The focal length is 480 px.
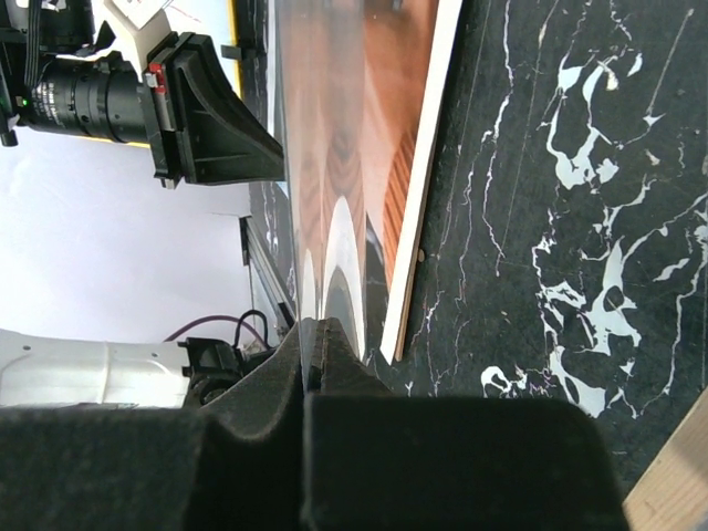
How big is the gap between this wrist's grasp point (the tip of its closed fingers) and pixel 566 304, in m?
0.09

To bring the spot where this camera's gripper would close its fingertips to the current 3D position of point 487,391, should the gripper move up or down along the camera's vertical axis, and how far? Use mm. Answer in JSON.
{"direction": "down", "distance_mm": 42}

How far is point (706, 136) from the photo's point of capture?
0.406 ft

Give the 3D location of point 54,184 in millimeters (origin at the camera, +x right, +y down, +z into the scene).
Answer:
(-436, -118, 683)

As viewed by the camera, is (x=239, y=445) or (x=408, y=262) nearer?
(x=239, y=445)

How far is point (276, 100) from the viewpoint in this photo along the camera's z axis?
0.48 meters

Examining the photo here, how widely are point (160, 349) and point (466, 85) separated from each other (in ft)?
1.47

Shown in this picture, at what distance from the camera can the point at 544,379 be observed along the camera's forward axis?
19.4 cm

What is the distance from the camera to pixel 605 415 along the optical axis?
0.17m

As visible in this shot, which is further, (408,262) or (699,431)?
(408,262)

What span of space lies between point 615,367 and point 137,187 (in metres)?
0.73

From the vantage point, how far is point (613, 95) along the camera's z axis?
14.5 centimetres

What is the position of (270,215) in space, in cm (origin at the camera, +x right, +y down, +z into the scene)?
(-10.8, -6.5, 61.6)

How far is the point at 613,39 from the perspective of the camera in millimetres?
142

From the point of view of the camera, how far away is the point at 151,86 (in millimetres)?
309

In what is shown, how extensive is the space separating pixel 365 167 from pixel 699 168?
20.5 centimetres

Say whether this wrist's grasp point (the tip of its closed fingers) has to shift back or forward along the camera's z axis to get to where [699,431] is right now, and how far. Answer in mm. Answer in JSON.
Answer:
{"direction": "back", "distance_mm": 33}

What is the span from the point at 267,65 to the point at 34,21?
0.749ft

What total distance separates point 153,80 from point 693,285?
12.14 inches

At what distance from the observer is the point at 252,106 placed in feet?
1.96

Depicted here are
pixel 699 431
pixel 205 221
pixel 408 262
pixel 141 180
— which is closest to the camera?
pixel 699 431

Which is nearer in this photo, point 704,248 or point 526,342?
point 704,248

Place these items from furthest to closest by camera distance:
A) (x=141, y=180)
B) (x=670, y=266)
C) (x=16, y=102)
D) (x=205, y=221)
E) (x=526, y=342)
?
1. (x=205, y=221)
2. (x=141, y=180)
3. (x=16, y=102)
4. (x=526, y=342)
5. (x=670, y=266)

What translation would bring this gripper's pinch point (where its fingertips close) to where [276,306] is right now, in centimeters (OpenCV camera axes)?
(-9.9, 4.0, 53.0)

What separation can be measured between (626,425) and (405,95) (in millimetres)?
178

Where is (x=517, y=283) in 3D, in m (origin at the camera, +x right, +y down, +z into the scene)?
(0.068, 0.008, 0.201)

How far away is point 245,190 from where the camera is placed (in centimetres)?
80.4
